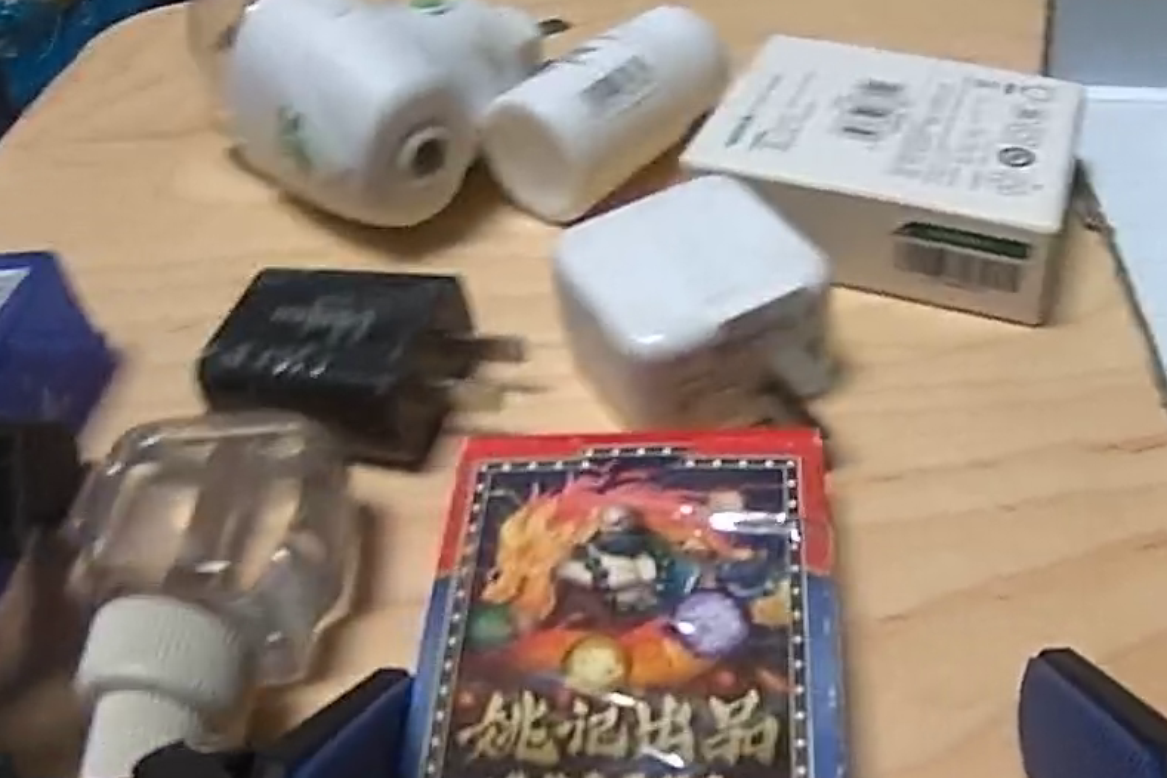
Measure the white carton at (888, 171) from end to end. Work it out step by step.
Actual span ~ 7.5 cm
Edge pixels: (697, 134), (1068, 206)
Span in pixels = sqrt((1068 - 697)**2 + (206 - 134)**2) = 378 px
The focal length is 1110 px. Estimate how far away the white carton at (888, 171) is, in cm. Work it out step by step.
Depth = focal length * actual span / span in pixels = 1110 * 7.5 / 378 = 22.0 cm
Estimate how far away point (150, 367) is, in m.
0.210
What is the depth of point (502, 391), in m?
0.192
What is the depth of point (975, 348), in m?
0.205
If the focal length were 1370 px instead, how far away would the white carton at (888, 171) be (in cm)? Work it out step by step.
Depth = focal length * actual span / span in pixels = 1370 * 7.5 / 378 = 27.2 cm
